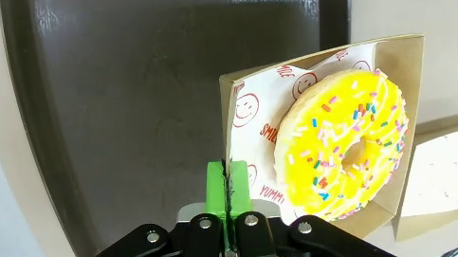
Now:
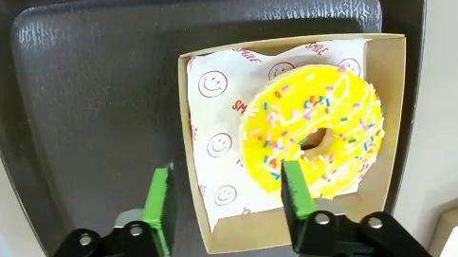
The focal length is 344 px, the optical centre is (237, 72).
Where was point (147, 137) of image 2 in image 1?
[127, 38]
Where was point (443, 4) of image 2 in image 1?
out of view
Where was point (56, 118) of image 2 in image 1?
[54, 25]
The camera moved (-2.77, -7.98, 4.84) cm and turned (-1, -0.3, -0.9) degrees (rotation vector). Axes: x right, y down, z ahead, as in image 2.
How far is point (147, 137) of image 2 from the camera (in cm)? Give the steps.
Match in image 1: (127, 38)
Lens distortion: small
Without the rotation = (127, 38) rotated by (1, 0.3, 0.9) degrees = (129, 30)
Disparity in y = 30 - 137 = -107 px
Pixels from centre = 30 - 72 = -42 px
Depth = (focal length * move down - pixels from centre * move ahead) / disparity = (344 * (-7.98) - (-42) * 4.84) / (-107) = (-2745.12 - (-203.28)) / (-107) = -2541.84 / (-107) = 23.8 cm
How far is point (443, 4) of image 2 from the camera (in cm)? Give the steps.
Match in image 1: out of view, so can't triangulate
Depth by eye: about 22.6 cm
